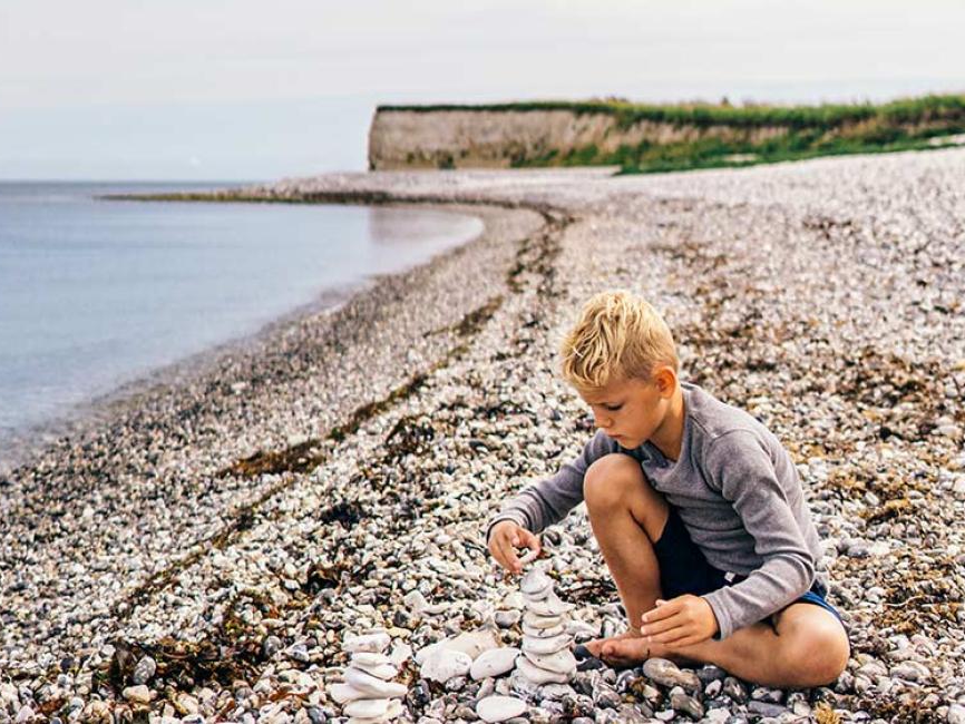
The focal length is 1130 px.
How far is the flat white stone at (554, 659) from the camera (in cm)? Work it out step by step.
Edges: (529, 662), (577, 659)
Physical span ≈ 18.1 cm
Span in the image = √((577 − 529)² + (662 − 659)²) = 48 px
Depth = focal length × physical span / span in the image = 1130 × 18.1 / 48 = 426.1 cm
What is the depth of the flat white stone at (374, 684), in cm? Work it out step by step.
Edges: (342, 675), (404, 696)
Physical span ≈ 25.1 cm
Span in the image = √((404 − 342)² + (696 − 675)²) = 65 px
Depth = focal length × physical span / span in the image = 1130 × 25.1 / 65 = 436.4 cm
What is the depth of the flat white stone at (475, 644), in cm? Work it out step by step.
Edges: (444, 646), (500, 642)
Physical span ≈ 22.7 cm
Span in the image = √((500 − 444)² + (646 − 642)²) = 56 px
Depth = focal length × physical span / span in the image = 1130 × 22.7 / 56 = 458.1 cm
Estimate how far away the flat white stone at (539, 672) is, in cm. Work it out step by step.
Edges: (516, 660), (569, 681)
Physical span ≈ 21.5 cm
Span in the image = √((569 − 516)² + (681 − 660)²) = 57 px
Depth = focal length × physical span / span in the image = 1130 × 21.5 / 57 = 426.2 cm
